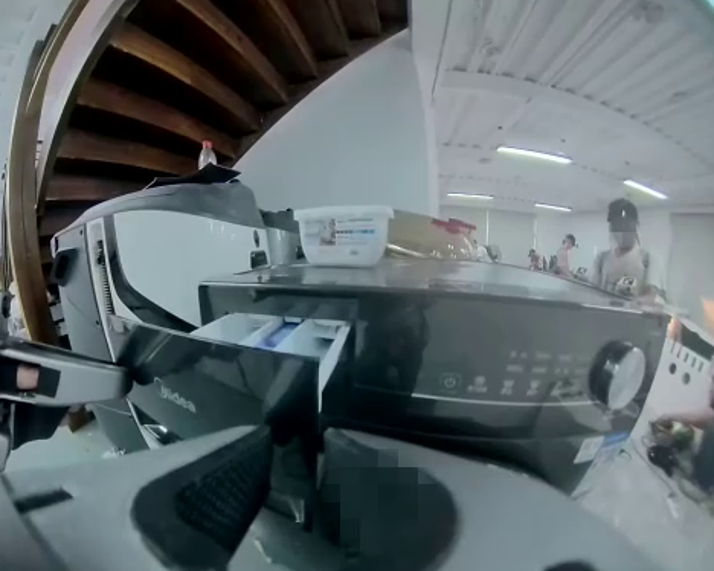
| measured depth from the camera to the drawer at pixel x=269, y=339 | 22.1 cm. |
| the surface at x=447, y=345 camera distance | 18.8 cm. |
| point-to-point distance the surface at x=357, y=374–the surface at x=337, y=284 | 8.6 cm. |
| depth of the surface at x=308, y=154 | 151.0 cm. |
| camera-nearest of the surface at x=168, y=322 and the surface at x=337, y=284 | The surface at x=337, y=284. |
